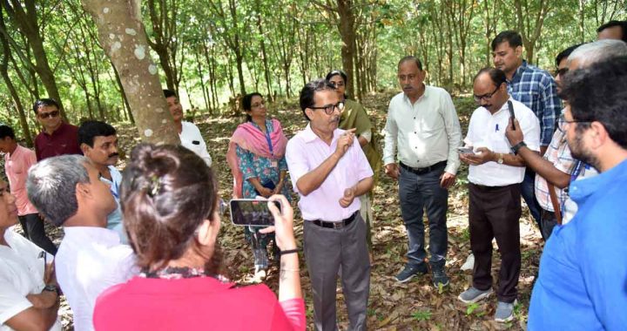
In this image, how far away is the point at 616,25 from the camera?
3775mm

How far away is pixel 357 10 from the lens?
10133mm

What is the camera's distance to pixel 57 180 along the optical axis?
1948 mm

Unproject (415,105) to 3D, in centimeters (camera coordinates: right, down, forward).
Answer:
(102, -60, 396)

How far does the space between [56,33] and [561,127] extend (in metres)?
20.7

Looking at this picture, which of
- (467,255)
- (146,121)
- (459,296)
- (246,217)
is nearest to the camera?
(246,217)

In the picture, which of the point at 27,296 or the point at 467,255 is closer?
the point at 27,296

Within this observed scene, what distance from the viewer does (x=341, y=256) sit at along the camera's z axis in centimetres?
316

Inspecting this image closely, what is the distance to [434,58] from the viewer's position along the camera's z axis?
121 feet

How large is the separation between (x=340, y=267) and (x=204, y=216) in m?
2.21

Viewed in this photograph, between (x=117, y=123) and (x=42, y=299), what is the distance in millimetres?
23061

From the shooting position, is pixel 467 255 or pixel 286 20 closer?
pixel 467 255

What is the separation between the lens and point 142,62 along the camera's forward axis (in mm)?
2496

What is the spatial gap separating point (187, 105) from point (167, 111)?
33581 millimetres

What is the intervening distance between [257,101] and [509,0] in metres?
20.7

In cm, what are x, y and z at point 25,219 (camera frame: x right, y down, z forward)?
(-368, 68, 507)

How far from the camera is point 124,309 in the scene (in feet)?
3.97

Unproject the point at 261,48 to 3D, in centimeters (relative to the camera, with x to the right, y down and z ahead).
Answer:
(-282, -637, 2159)

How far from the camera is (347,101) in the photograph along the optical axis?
14.5 feet

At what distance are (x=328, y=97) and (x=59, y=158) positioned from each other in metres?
1.75

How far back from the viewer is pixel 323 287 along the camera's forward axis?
315 centimetres

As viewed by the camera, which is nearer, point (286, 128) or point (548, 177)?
point (548, 177)

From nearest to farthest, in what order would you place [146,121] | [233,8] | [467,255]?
[146,121] → [467,255] → [233,8]
